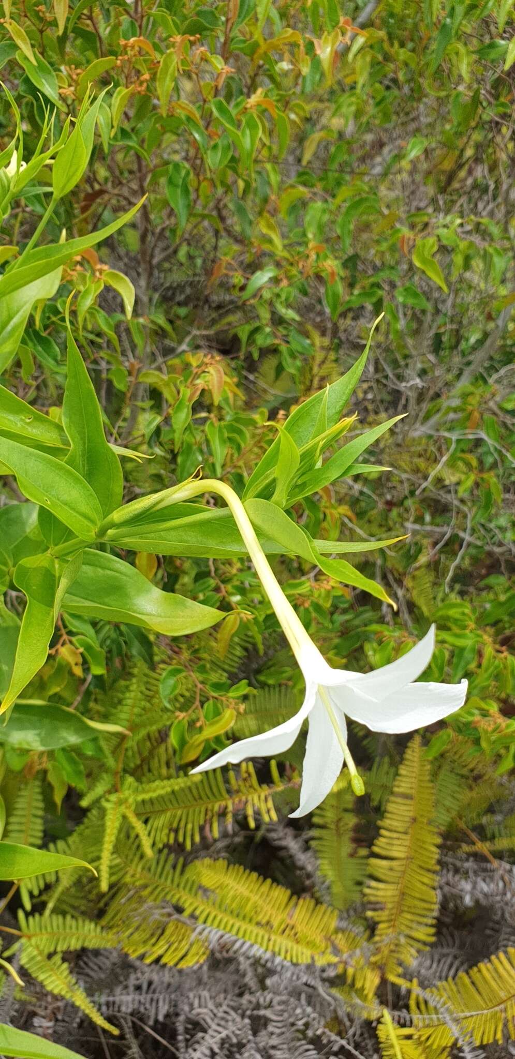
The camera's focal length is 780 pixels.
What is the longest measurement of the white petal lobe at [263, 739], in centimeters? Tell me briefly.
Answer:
It's about 5.7 centimetres long.
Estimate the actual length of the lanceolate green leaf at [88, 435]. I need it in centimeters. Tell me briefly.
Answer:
It's 10.5 centimetres long.
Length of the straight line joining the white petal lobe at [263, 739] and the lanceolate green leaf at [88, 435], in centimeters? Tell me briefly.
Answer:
~21.4 centimetres
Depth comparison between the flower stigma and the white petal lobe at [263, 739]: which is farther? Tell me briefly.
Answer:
The flower stigma, by depth.
